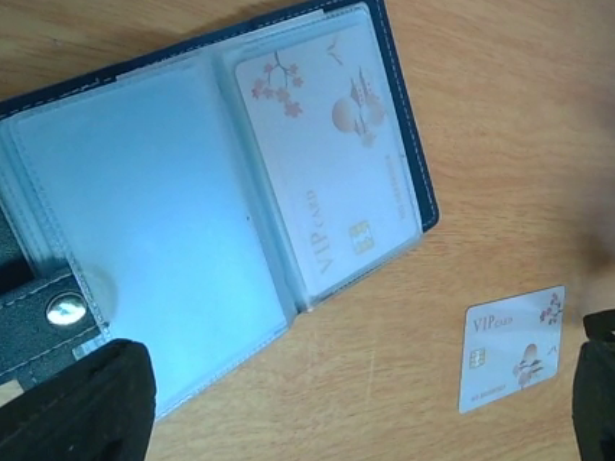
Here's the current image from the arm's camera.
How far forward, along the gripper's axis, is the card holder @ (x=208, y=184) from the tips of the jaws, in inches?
approximately 3.1 in
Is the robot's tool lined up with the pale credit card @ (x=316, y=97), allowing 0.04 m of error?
yep
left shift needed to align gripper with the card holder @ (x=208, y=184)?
yep
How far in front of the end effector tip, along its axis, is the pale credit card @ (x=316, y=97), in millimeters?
approximately 115 mm
